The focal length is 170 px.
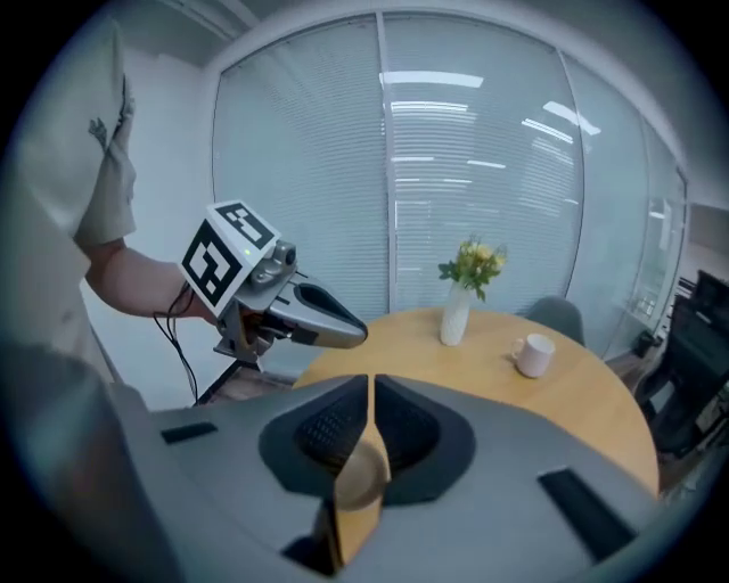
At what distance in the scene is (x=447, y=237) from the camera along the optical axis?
2.429 feet

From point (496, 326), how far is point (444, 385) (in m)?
0.381

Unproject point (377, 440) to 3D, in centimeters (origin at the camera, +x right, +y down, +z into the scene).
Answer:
(1.5, 28.3, 26.5)

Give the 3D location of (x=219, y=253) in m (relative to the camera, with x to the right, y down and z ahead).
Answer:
(-0.120, -0.030, 0.109)

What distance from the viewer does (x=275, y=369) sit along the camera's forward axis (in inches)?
51.83

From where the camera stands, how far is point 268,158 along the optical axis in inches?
27.10

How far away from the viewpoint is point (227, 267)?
11.2 centimetres

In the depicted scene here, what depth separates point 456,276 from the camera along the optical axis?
451mm

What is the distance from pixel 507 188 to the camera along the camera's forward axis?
1.960 feet

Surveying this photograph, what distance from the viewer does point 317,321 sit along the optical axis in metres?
0.156

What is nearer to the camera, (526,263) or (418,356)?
(418,356)

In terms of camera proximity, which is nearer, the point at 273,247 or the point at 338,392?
the point at 338,392

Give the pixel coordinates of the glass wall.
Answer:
(473, 137)

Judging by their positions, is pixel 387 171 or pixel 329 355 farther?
pixel 387 171

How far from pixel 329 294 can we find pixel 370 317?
0.784 metres

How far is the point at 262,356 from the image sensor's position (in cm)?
128.6

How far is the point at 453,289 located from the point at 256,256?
46.9 cm

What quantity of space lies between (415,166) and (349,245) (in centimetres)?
47.5
